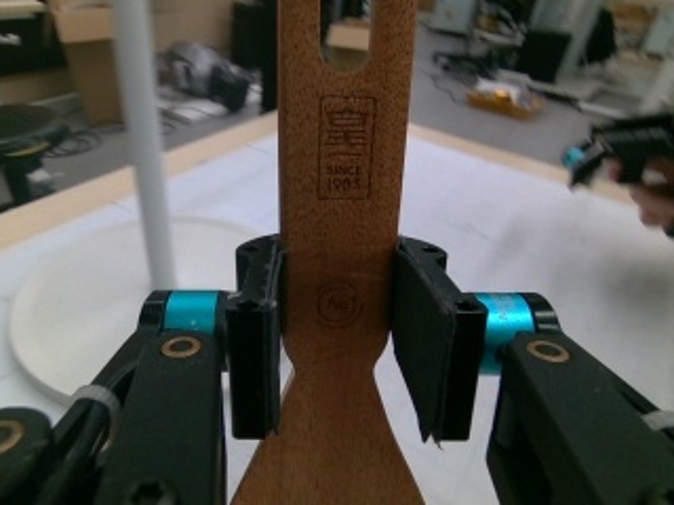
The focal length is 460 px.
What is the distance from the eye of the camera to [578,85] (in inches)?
135.39

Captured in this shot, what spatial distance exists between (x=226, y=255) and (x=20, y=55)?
252.6 centimetres

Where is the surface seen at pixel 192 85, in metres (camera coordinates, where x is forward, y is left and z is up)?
(2.402, 0.782, 0.906)

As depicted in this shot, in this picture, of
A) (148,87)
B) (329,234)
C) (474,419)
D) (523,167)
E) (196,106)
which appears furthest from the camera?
(196,106)

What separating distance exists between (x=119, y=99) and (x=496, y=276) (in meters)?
2.20

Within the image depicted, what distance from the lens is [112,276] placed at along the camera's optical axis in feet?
1.09

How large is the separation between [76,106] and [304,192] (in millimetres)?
2699

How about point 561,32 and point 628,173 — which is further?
point 561,32

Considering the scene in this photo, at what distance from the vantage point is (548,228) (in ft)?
1.65

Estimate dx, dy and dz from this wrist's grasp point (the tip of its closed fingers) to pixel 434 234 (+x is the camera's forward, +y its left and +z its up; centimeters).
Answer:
(35.0, -9.7, 2.5)

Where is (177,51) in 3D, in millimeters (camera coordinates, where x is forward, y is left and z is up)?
(2414, 870, 1099)

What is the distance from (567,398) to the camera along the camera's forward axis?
0.06 m

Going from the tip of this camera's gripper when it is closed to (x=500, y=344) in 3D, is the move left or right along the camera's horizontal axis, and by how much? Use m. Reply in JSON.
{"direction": "right", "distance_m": 0.029}

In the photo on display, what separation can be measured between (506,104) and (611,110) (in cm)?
83.2

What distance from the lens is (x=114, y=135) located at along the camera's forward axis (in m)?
2.06

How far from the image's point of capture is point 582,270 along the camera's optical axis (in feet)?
1.46

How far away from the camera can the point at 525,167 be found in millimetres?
670

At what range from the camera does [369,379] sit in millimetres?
106

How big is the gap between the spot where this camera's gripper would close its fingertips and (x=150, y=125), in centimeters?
19.6

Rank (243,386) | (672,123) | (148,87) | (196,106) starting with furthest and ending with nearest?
(196,106) > (672,123) > (148,87) > (243,386)

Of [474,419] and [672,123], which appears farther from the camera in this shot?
[672,123]

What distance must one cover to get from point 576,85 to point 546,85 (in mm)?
307

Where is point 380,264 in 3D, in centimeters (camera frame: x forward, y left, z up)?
(10.0, -0.9, -0.3)

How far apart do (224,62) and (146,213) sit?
2.52 m

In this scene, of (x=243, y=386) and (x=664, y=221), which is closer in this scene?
(x=243, y=386)

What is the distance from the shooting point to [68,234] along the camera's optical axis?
1.264ft

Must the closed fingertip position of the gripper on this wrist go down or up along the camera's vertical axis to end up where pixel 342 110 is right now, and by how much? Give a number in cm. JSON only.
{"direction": "up", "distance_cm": 3.6}
